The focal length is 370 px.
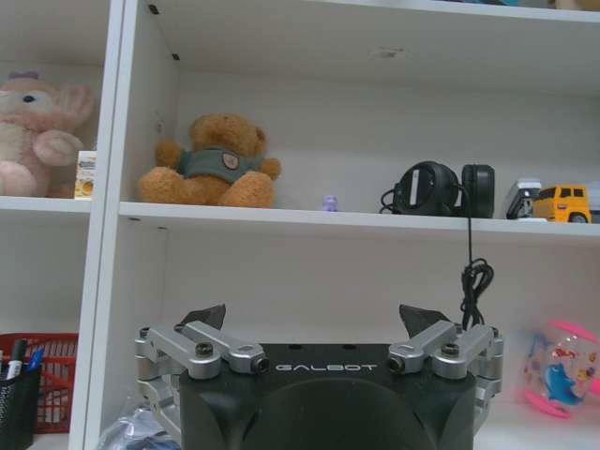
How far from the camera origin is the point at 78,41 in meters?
0.684

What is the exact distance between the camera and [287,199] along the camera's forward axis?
2.523 feet

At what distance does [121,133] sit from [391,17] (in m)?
0.456

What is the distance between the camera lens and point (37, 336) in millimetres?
700

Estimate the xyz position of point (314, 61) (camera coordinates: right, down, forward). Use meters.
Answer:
(0.037, -0.330, 0.726)

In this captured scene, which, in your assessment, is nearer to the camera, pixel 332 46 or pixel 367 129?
pixel 332 46

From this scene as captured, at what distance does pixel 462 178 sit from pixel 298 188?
32.1cm

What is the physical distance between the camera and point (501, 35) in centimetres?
61.9

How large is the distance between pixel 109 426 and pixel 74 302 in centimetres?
30.9

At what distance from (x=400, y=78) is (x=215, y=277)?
0.569 m

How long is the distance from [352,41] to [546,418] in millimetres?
776

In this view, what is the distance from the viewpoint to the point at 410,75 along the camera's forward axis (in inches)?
29.96

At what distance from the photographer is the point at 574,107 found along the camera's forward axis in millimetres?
825

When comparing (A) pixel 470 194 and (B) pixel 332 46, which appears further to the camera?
(B) pixel 332 46

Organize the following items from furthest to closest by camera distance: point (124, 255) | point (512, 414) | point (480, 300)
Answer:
point (480, 300) → point (512, 414) → point (124, 255)

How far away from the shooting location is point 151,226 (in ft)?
2.121

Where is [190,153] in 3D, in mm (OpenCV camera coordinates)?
(-189, -134, 659)

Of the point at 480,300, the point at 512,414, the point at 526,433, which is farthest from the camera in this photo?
the point at 480,300

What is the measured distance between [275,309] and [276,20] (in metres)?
0.530

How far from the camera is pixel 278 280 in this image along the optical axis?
0.750 m

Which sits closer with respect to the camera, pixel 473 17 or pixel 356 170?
pixel 473 17

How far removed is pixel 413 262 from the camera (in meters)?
0.767

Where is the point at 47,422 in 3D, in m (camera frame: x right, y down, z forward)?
(-0.371, 0.291, 0.543)
